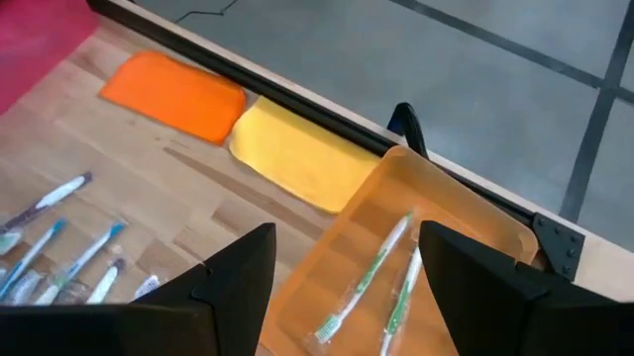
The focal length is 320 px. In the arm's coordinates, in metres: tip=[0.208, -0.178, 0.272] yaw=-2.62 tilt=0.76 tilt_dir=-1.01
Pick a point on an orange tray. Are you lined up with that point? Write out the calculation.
Orange tray: pixel (406, 184)
Going straight down, the gripper lands at: (340, 288)
Error right in the image ≈ 0.087 m
Error up in the image ≈ 0.124 m
Image right, in the arm's axes = (cos(yaw), sin(yaw)) = (cos(-2.62), sin(-2.62)) = (-0.867, -0.498)
Image up, in the arm's axes = (-sin(yaw), cos(yaw)) = (0.498, -0.867)
Move = error right × image right + error up × image up = 0.087 × (-0.867, -0.498) + 0.124 × (0.498, -0.867) = (-0.014, -0.151) m
Target = tip + move = (0.208, -0.178) + (-0.014, -0.151) = (0.194, -0.329) m
Length of the move = √((-0.014)² + (-0.151)²) = 0.152 m
Lined up (within 0.02 m)? 0.152 ≥ 0.02, so no
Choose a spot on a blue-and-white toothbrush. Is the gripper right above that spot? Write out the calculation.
Blue-and-white toothbrush: pixel (57, 282)
Going straight down, the gripper lands at: (340, 288)
Error right in the image ≈ -0.321 m
Error up in the image ≈ 0.003 m
Image right, in the arm's axes = (cos(yaw), sin(yaw)) = (cos(-2.62), sin(-2.62)) = (-0.867, -0.498)
Image up, in the arm's axes = (-sin(yaw), cos(yaw)) = (0.498, -0.867)
Move = error right × image right + error up × image up = -0.321 × (-0.867, -0.498) + 0.003 × (0.498, -0.867) = (0.280, 0.157) m
Target = tip + move = (0.208, -0.178) + (0.280, 0.157) = (0.488, -0.021) m
Length of the move = √(0.280² + 0.157²) = 0.321 m
Lined up (within 0.02 m)? 0.321 ≥ 0.02, so no
